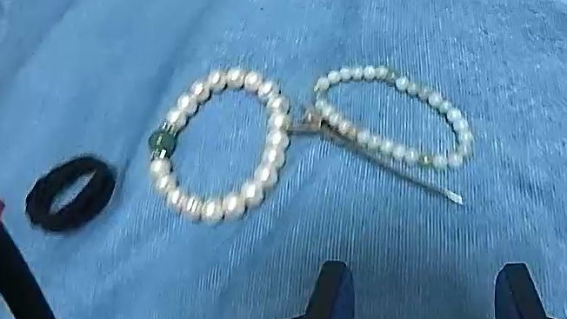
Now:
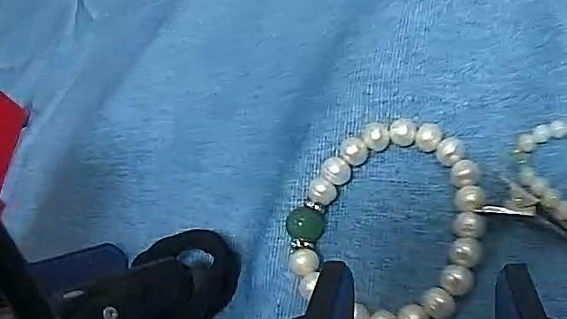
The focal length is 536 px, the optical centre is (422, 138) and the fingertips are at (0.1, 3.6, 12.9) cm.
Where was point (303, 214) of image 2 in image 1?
[161, 135]
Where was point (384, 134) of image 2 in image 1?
[222, 79]
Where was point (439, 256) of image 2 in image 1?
[254, 161]
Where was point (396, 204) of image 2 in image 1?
[228, 127]
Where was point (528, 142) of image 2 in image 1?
[324, 82]
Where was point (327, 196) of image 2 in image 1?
[179, 123]
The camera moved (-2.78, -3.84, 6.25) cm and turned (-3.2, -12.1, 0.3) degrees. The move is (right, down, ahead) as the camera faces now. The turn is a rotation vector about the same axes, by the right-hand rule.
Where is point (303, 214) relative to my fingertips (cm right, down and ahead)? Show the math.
In image 1: (161, 135)
Lens distortion: significant, but it mostly cancels in the depth
With the camera's turn undone = (161, 135) rotated by (3.2, 12.1, -0.3) degrees = (289, 107)
Parallax in y = 107 - 214 = -107 px
Pixels from centre = 107 - 138 = -31 px
Depth = (focal length · move down - pixels from centre · move ahead) / parallax = (536 · (-3.84) - (-31) · 6.25) / (-107) = (-2058.24 - (-193.75)) / (-107) = -1864.49 / (-107) = 17.4 cm
Right of the camera = (x - centre x) · depth / focal length = (303 - 422) · 17.4 / 536 = -3.9 cm
Down from the camera = (y - centre y) · depth / focal length = (214 - 138) · 17.4 / 536 = 2.5 cm
From the fingertips = (right, down, depth) - fingertips = (-3.9, 2.5, 17.4) - (0.1, 3.6, 12.9) = (-4.0, -1.1, 4.5) cm
Between the fingers? no
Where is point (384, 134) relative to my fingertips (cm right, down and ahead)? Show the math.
In image 1: (222, 79)
Lens distortion: small
With the camera's turn undone = (222, 79) rotated by (3.2, 12.1, -0.3) degrees = (342, 53)
Parallax in y = 53 - 134 = -81 px
Pixels from centre = 53 - 138 = -85 px
Depth = (focal length · move down - pixels from centre · move ahead) / parallax = (536 · (-3.84) - (-85) · 6.25) / (-81) = (-2058.24 - (-531.25)) / (-81) = -1526.99 / (-81) = 18.9 cm
Right of the camera = (x - centre x) · depth / focal length = (384 - 422) · 18.9 / 536 = -1.3 cm
Down from the camera = (y - centre y) · depth / focal length = (134 - 138) · 18.9 / 536 = -0.1 cm
From the fingertips = (right, down, depth) - fingertips = (-1.3, -0.1, 18.9) - (0.1, 3.6, 12.9) = (-1.4, -3.7, 6.0) cm
Between the fingers? no
